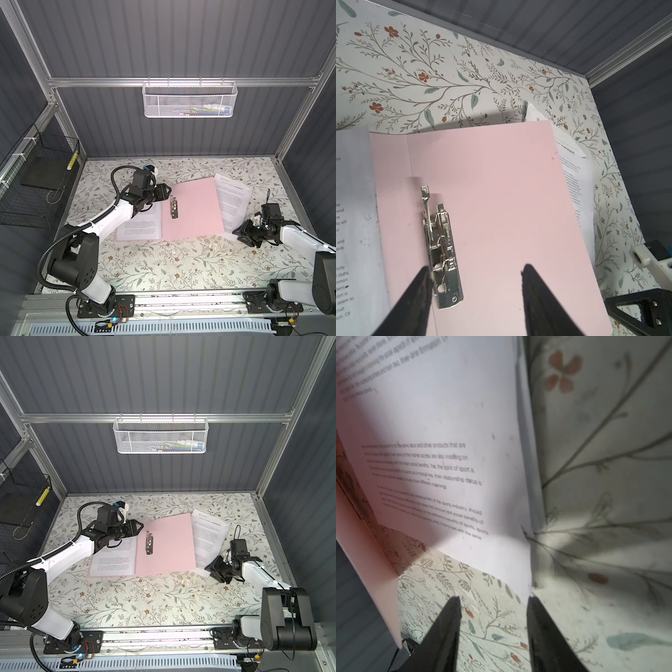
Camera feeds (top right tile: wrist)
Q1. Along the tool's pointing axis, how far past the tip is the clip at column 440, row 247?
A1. Around 0.10 m to go.

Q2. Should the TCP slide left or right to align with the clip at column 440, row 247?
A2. Easy: left.

